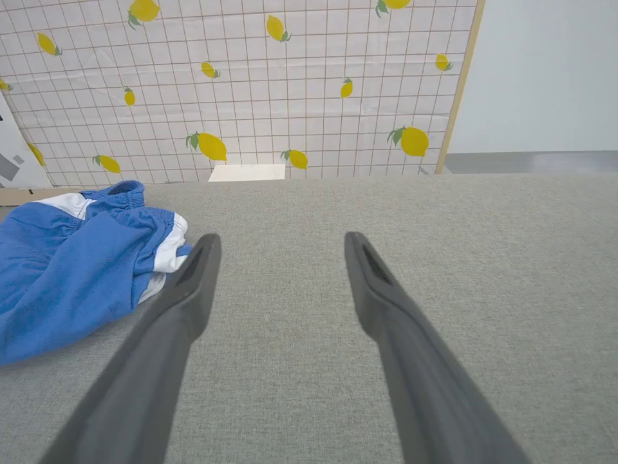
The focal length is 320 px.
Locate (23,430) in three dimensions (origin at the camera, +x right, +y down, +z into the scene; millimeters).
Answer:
(-188, 133, 182)

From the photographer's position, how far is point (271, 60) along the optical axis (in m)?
0.770

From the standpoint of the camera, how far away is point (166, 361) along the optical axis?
2.59 inches

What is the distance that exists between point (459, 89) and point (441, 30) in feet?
0.511

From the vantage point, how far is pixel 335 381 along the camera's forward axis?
0.709ft

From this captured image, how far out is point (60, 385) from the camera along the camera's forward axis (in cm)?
20.5

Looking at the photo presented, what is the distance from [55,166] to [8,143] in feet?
0.494

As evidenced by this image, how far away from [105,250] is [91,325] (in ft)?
0.190

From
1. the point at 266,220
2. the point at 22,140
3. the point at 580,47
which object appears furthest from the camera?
the point at 580,47

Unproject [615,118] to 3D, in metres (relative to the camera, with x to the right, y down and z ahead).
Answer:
(1.004, -0.373, 1.083)

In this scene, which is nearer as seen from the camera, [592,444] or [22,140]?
[592,444]

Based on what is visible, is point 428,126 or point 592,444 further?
point 428,126

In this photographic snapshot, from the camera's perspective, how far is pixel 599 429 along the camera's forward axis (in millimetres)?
200

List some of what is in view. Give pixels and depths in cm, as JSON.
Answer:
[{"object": "cloth", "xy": [53, 270], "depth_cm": 20.9}]

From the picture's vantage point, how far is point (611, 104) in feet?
3.452

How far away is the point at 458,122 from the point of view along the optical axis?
1.071 m

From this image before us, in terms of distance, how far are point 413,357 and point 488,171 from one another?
1.315 metres

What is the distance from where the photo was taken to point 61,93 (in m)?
0.772
